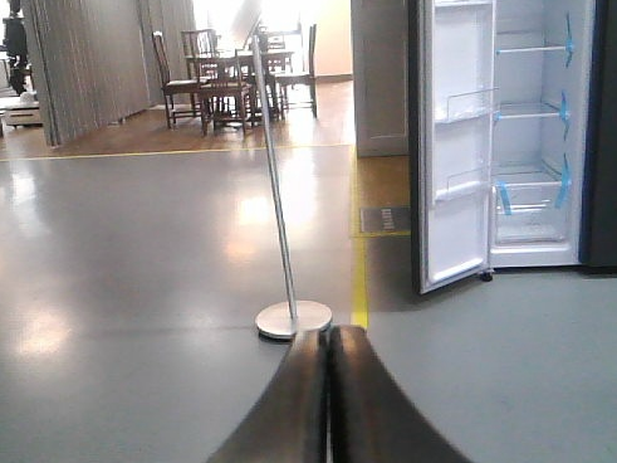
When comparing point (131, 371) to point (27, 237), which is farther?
point (27, 237)

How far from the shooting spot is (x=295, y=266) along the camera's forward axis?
2.762m

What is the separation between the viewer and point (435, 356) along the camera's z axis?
1.928m

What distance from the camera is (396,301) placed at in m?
2.321

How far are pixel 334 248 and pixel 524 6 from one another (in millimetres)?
1340

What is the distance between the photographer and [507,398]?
169.0 cm

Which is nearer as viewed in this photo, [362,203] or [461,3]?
[461,3]

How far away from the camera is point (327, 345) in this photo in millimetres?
108

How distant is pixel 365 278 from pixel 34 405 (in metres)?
1.273

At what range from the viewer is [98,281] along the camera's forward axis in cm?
278.0

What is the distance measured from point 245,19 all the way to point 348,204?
1.892 metres

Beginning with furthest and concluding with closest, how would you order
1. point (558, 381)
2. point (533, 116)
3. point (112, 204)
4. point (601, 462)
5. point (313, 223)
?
point (112, 204) → point (313, 223) → point (533, 116) → point (558, 381) → point (601, 462)

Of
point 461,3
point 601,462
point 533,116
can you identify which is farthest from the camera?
point 533,116

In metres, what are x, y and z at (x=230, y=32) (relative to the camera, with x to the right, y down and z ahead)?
(-0.238, -0.608, 1.894)

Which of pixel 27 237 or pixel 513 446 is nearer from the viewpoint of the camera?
pixel 513 446

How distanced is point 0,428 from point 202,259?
50.03 inches

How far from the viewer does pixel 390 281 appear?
251.0cm

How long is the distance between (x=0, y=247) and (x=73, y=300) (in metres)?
1.058

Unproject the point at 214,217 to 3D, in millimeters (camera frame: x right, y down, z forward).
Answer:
(-541, -83, 3584)

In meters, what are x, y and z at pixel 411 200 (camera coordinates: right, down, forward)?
(0.363, -0.108, 2.177)

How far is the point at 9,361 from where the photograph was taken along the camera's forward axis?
2.141 metres

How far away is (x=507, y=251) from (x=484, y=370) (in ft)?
2.550

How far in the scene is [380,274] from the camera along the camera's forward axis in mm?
2576
